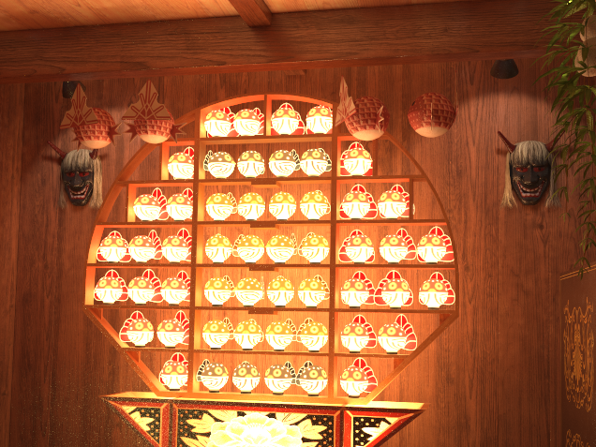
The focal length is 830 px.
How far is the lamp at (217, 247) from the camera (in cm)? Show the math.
Opposite edges: (218, 233), (218, 262)
Physical span ≈ 15.3 cm
Apparent span = 262 - 233 = 29 px
Depth = focal length * physical span / apparent span = 830 * 15.3 / 29 = 437.9 cm
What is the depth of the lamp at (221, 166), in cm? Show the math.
Opposite edges: (203, 164), (236, 164)
Physical span ≈ 17.0 cm
Apparent span = 236 - 203 = 33 px
Depth = focal length * physical span / apparent span = 830 * 17.0 / 33 = 427.6 cm
